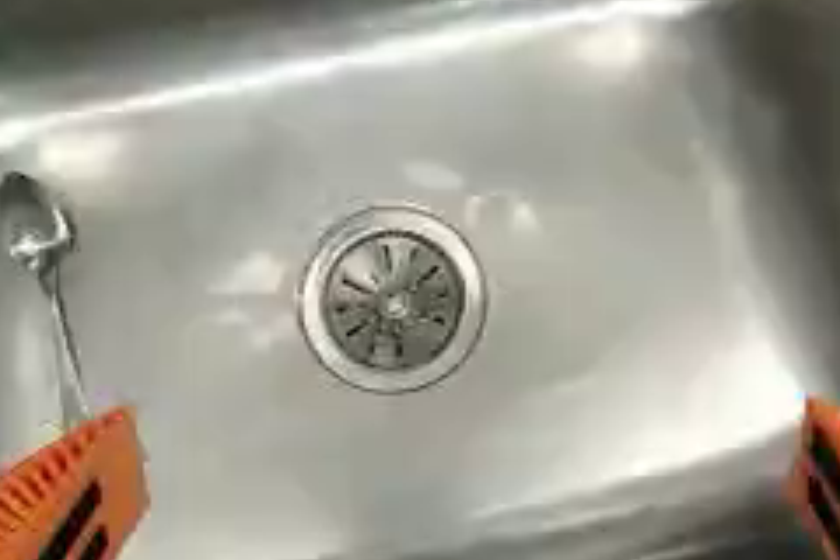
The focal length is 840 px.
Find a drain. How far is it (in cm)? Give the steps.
Pixel: (390, 306)
Edges: (299, 301), (484, 301)
Size in the image = 484 - 299 = 185 px
Actual size ≈ 11.3 cm
Depth = focal length · actual size / size in the image = 840 · 11.3 / 185 = 51.3 cm
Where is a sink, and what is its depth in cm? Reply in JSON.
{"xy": [642, 274], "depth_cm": 51.8}
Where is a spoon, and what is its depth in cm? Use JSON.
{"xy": [36, 222], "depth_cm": 49.4}
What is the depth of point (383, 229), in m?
0.520
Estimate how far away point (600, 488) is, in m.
0.490
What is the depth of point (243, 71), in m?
0.514
